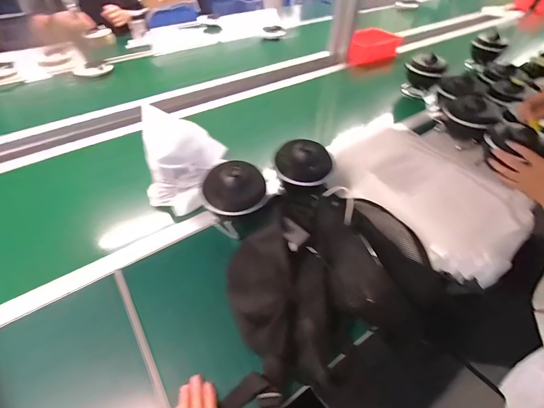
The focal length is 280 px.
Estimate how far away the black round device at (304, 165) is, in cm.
63.2
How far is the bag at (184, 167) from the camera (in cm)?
65.6
